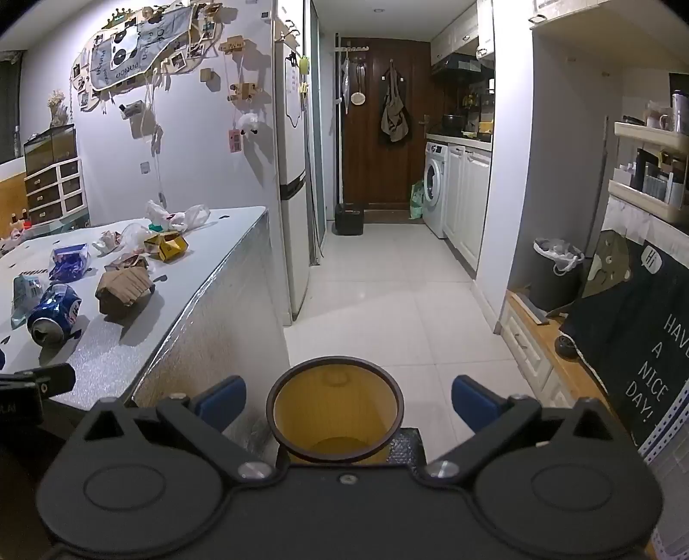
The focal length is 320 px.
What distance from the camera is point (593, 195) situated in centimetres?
110.3

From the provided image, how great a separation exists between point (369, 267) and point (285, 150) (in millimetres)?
1167

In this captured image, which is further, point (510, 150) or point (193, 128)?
point (510, 150)

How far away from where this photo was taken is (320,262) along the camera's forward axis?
2324 mm

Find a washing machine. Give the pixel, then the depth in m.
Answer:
(435,190), 2.683 m

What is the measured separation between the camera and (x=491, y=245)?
1.646 metres

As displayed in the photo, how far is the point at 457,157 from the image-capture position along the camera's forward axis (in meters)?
2.132

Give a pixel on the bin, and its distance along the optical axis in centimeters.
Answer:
[336,414], 72.6 centimeters

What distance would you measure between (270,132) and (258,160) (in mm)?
134

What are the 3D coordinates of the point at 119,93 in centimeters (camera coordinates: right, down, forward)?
(-113.9, -100.7, 100.4)

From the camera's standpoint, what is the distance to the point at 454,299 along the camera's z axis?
189.9 centimetres

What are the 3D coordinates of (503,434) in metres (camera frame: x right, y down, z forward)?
(0.036, 0.032, 0.066)

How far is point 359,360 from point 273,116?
1.076m

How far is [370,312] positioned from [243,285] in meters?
1.223

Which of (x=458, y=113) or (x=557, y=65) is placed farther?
(x=458, y=113)

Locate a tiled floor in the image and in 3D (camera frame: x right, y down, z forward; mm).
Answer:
[388, 302], at (210, 16, 1866)

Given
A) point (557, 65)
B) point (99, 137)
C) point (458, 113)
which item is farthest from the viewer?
point (458, 113)

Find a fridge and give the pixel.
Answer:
[295,172]

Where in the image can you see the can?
(54, 315)

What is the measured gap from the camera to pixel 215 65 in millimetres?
1007

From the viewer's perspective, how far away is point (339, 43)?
7.930 feet

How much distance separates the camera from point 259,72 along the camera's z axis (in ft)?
3.428

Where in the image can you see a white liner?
(559, 256)
